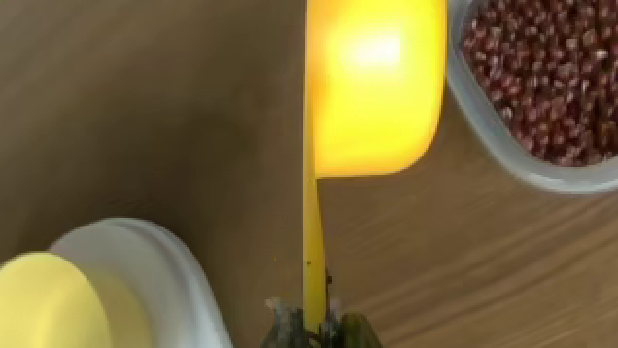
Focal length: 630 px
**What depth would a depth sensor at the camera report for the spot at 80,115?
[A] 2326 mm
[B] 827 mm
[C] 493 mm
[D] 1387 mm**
C

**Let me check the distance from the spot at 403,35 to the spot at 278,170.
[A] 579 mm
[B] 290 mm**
B

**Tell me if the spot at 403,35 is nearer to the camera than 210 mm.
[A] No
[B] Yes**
B

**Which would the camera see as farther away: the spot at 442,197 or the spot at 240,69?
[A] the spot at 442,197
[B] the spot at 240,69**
B

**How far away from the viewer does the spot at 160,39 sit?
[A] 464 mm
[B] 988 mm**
A

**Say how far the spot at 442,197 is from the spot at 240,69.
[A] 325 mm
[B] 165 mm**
B

